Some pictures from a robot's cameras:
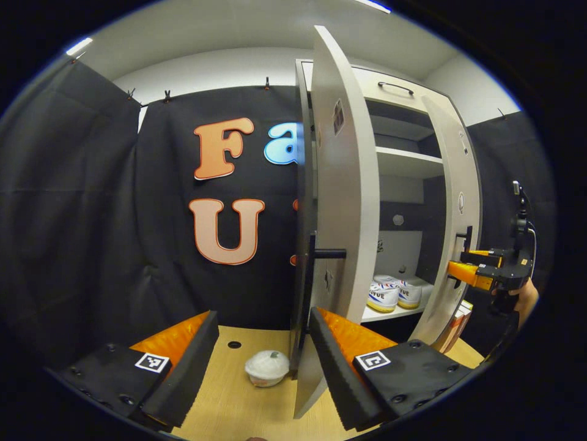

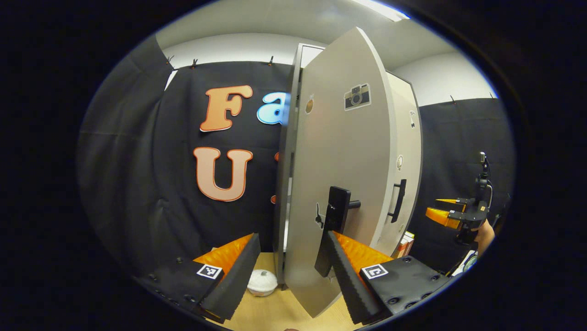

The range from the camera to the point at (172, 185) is 582 millimetres.
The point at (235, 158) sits 672 millimetres from the camera.
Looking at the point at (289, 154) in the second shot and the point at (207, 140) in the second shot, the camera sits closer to the point at (289, 154) in the second shot.
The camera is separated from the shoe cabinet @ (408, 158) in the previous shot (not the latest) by 430 millimetres.
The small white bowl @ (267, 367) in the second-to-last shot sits 411 millimetres from the camera.
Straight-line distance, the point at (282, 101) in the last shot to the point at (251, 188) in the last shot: 542 millimetres.
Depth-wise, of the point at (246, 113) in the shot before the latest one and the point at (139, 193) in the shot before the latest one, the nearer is the point at (139, 193) in the shot before the latest one.
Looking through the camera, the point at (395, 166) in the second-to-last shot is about 514 millimetres away.
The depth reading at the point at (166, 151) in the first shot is 684 millimetres.
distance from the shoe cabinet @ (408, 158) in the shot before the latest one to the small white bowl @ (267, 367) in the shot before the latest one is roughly 755 millimetres
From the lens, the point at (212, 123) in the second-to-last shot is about 713 millimetres away.
